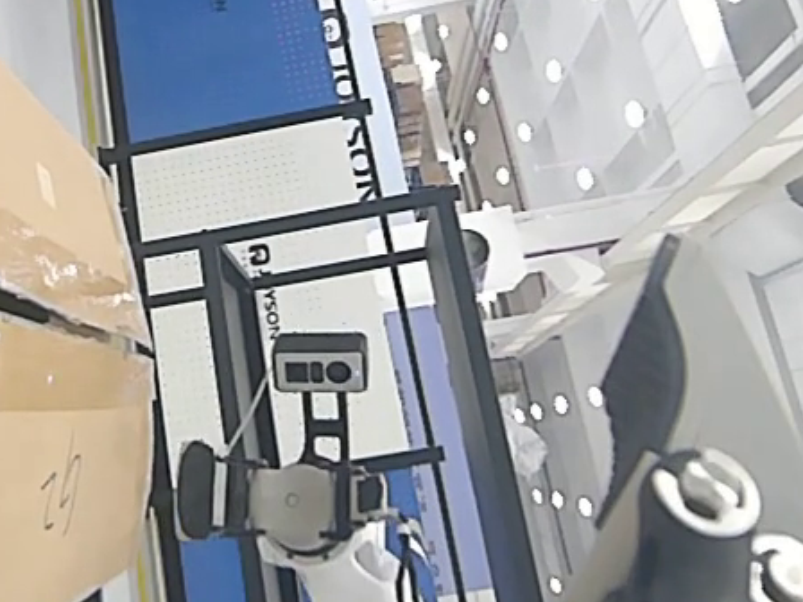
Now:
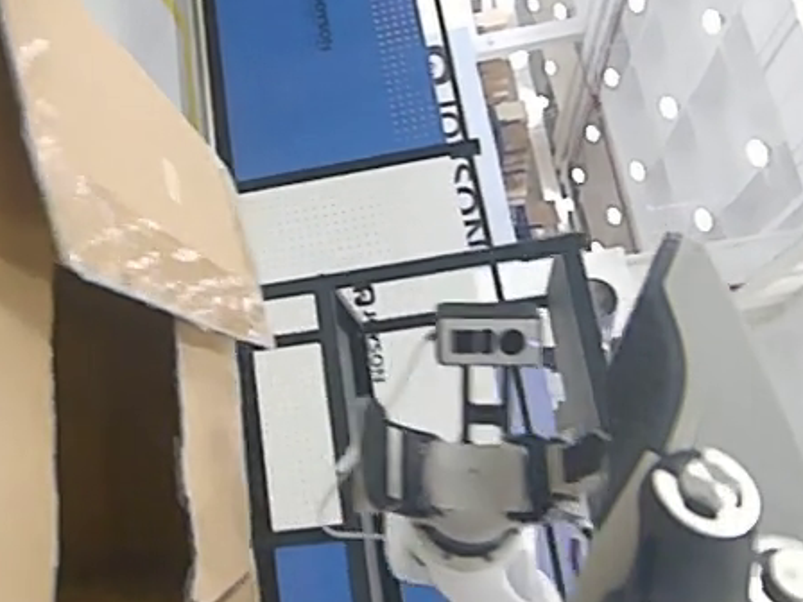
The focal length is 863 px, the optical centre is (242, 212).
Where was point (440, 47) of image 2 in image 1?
[333, 10]
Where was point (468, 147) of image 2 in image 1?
[360, 108]
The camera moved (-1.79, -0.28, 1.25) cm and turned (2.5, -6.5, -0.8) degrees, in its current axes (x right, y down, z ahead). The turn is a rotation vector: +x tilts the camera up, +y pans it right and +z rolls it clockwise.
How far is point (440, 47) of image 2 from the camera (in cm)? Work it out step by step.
In image 1: (333, 10)
Lens distortion: small
Without the rotation = (333, 10) rotated by (-2.5, 6.5, 0.8) degrees = (435, 48)
Disparity in x = 435 - 440 = -5 px, too small to triangulate
Estimated depth ≈ 347.9 cm
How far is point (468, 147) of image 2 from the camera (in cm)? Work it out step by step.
In image 1: (360, 108)
Lens distortion: small
Without the rotation = (360, 108) rotated by (-2.5, 6.5, 0.8) degrees = (462, 147)
Disparity in x = 462 - 468 = -6 px, too small to triangulate
Estimated depth ≈ 331.1 cm
